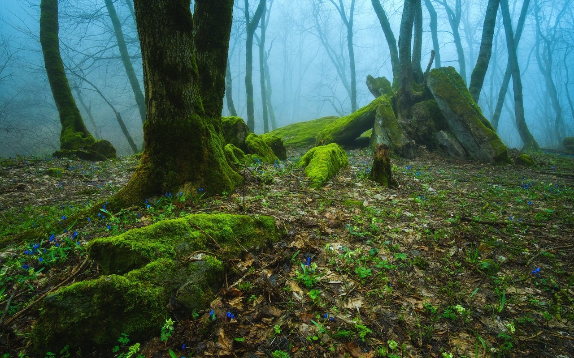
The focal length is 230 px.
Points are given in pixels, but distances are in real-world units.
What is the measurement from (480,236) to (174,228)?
4088 mm

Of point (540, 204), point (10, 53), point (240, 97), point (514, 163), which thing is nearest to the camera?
point (540, 204)

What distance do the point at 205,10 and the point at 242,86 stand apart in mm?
73648

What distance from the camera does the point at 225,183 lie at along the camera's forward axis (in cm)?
405

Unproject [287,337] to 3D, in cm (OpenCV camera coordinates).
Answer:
(0, 123, 179)

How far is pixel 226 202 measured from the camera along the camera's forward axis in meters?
3.68

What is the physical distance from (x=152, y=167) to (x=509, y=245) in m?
5.31

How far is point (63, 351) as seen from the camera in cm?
148

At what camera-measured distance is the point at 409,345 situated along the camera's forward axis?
1812 millimetres

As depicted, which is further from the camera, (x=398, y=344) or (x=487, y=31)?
(x=487, y=31)

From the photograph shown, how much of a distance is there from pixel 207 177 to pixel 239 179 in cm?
76

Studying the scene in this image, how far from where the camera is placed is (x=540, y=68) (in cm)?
2562

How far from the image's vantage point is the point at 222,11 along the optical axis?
14.7ft

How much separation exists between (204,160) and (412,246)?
11.2 feet

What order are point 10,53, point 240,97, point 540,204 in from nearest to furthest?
point 540,204 → point 10,53 → point 240,97

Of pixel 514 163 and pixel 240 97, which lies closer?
pixel 514 163

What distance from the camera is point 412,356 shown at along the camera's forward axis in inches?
68.4

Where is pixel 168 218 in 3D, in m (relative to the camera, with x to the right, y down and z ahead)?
(-1.56, 0.52, 3.04)

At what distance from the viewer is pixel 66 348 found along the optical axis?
1489 mm

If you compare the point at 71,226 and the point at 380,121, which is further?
the point at 380,121

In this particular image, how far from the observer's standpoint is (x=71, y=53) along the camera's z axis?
38594mm

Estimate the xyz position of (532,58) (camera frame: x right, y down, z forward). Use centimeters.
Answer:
(6203, -3048, 5800)

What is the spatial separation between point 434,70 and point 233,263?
1164 centimetres
